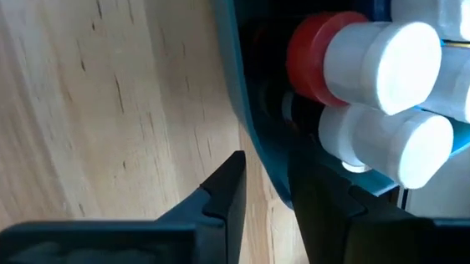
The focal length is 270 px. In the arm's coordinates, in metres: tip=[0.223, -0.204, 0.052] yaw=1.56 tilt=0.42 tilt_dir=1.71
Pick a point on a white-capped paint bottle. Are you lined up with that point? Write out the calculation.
White-capped paint bottle: pixel (469, 93)
Spot straight below the gripper: (219, 115)
Error right in the image ≈ 0.050 m
Error up in the image ≈ 0.031 m
Image right, in the arm's axes = (cos(yaw), sin(yaw)) = (cos(1.56), sin(1.56)) = (0.011, 1.000)
Image up, in the arm's axes = (-sin(yaw), cos(yaw)) = (-1.000, 0.011)
Move = error right * image right + error up * image up = 0.050 * (0.011, 1.000) + 0.031 * (-1.000, 0.011) = (-0.030, 0.050) m
Target = tip + move = (0.223, -0.204) + (-0.030, 0.050) = (0.193, -0.154) m
Length of the move = sqrt((-0.030)^2 + 0.050^2) = 0.058 m
Lined up (within 0.02 m)? 0.058 >= 0.02, so no
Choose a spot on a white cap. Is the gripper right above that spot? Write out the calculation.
White cap: pixel (382, 60)
Spot straight below the gripper: (219, 115)
Error right in the image ≈ 0.011 m
Error up in the image ≈ 0.043 m
Image right, in the arm's axes = (cos(yaw), sin(yaw)) = (cos(1.56), sin(1.56)) = (0.011, 1.000)
Image up, in the arm's axes = (-sin(yaw), cos(yaw)) = (-1.000, 0.011)
Move = error right * image right + error up * image up = 0.011 * (0.011, 1.000) + 0.043 * (-1.000, 0.011) = (-0.043, 0.011) m
Target = tip + move = (0.223, -0.204) + (-0.043, 0.011) = (0.180, -0.193) m
Length of the move = sqrt((-0.043)^2 + 0.011^2) = 0.044 m
Lined up (within 0.02 m)? 0.044 >= 0.02, so no
